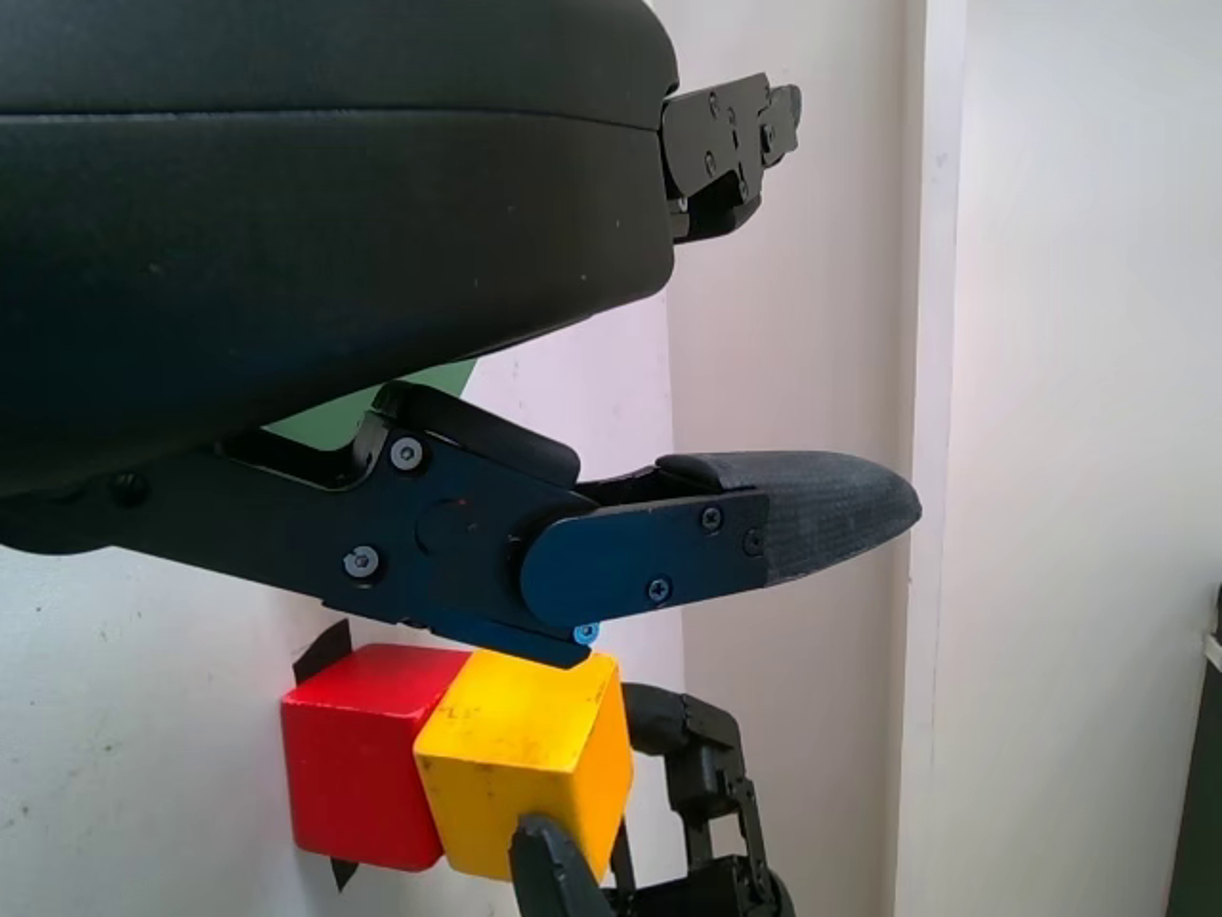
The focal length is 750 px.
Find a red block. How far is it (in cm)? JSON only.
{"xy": [354, 721], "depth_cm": 19.7}
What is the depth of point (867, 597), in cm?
65.2
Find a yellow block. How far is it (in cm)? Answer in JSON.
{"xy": [566, 768], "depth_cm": 18.0}
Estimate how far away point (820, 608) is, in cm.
66.4
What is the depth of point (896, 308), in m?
0.60
